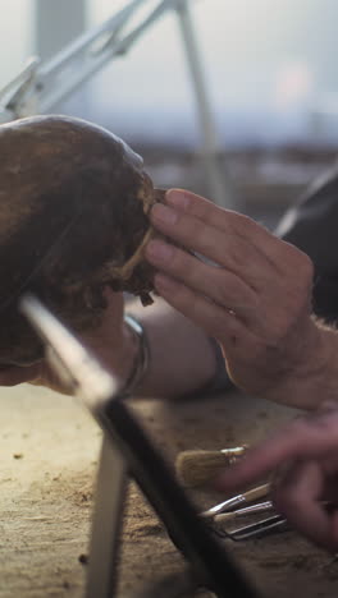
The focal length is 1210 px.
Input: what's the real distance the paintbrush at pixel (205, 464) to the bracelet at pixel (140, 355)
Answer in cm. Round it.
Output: 19 centimeters
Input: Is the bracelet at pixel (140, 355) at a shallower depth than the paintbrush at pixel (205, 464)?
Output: nope
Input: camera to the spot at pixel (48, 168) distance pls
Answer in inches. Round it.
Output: 25 inches
